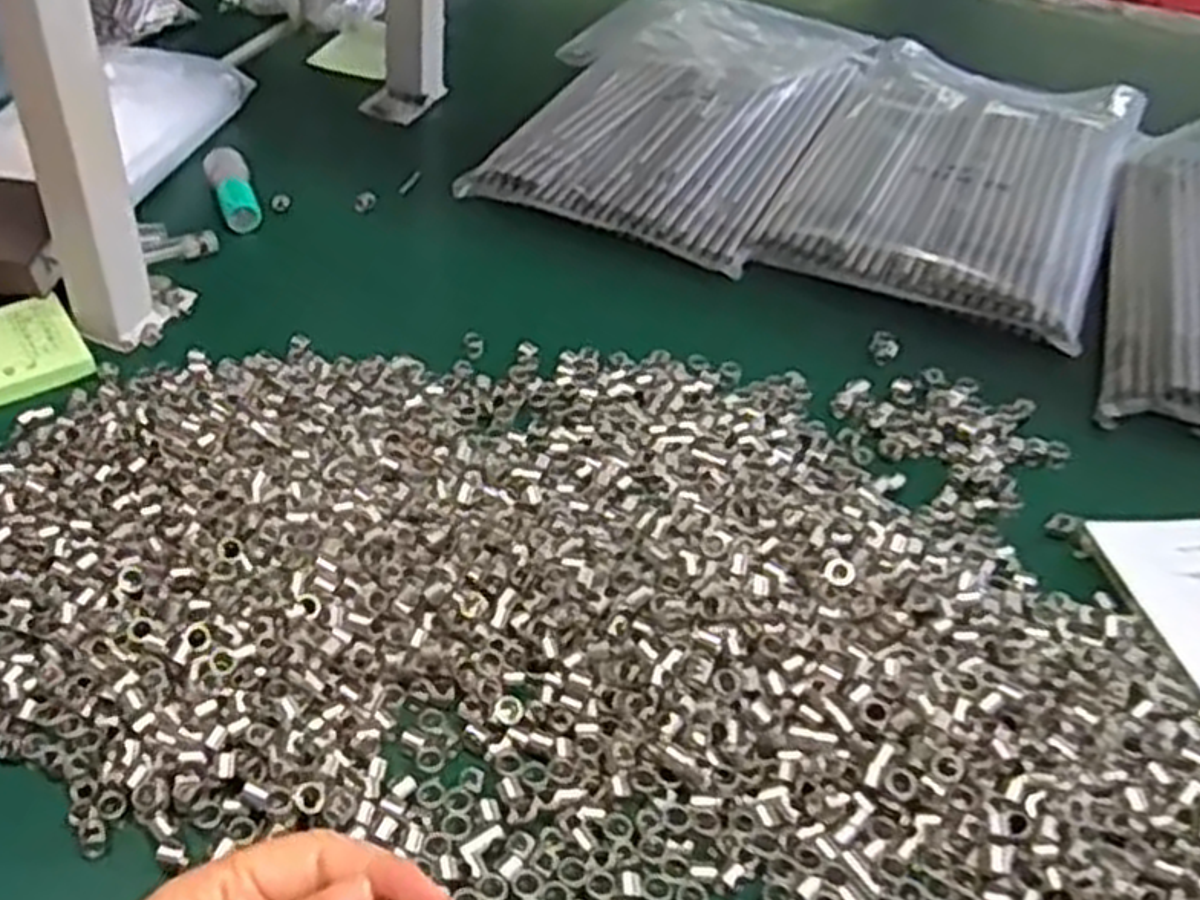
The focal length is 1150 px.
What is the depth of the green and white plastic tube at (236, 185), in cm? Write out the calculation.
Edges: (217, 146), (251, 233)
Actual size ≈ 5.6 cm
Apparent size = sqrt((251 - 217)^2 + (233 - 146)^2) = 93 px
Depth = focal length * actual size / apparent size = 1150 * 5.6 / 93 = 69.2 cm
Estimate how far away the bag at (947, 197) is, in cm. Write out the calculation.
Edges: (773, 199), (1090, 294)
Actual size ≈ 21.4 cm
Apparent size = sqrt((1090 - 773)^2 + (294 - 199)^2) = 331 px
Depth = focal length * actual size / apparent size = 1150 * 21.4 / 331 = 74.4 cm
